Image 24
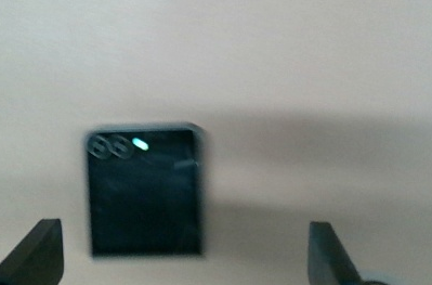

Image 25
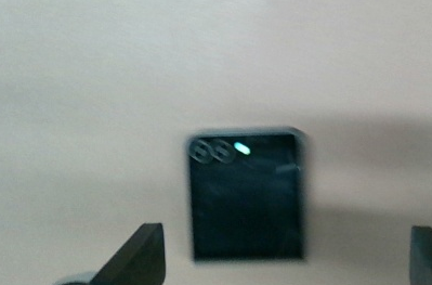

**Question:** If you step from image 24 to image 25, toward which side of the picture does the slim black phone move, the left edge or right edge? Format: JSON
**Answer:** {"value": "right edge"}

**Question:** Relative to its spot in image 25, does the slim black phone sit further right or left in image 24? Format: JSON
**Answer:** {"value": "left"}

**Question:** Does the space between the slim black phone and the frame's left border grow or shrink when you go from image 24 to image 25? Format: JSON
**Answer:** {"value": "grow"}

